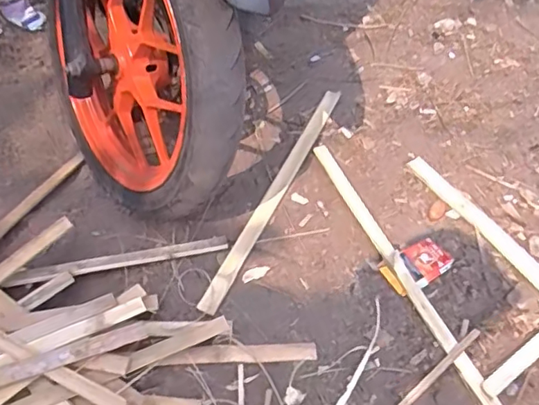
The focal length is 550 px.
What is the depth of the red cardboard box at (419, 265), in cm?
84.5
